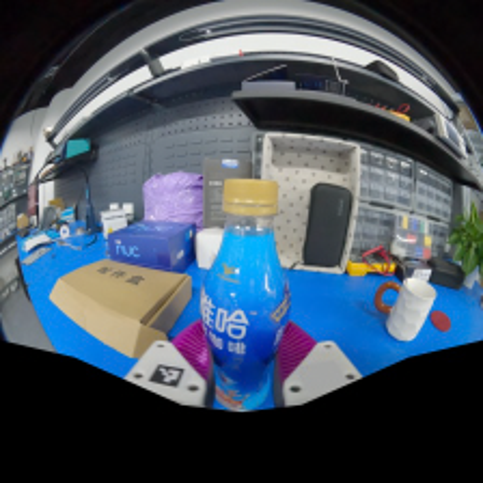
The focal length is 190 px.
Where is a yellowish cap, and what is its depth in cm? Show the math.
Pixel: (251, 201)
Edge pixels: (223, 198), (277, 198)
Apparent size = 277 − 223 = 54 px
Real size ≈ 2.5 cm
Distance from the camera = focal length × real size ÷ apparent size = 190 × 2.5 ÷ 54 = 8.8 cm
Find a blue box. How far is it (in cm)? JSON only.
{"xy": [152, 244], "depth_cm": 37.7}
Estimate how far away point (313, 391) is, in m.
0.055
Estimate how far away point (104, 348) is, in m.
0.183
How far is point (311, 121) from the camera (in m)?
0.504
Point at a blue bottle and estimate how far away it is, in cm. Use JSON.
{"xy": [246, 302], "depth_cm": 8.4}
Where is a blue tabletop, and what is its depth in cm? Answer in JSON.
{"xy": [324, 292], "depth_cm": 38.1}
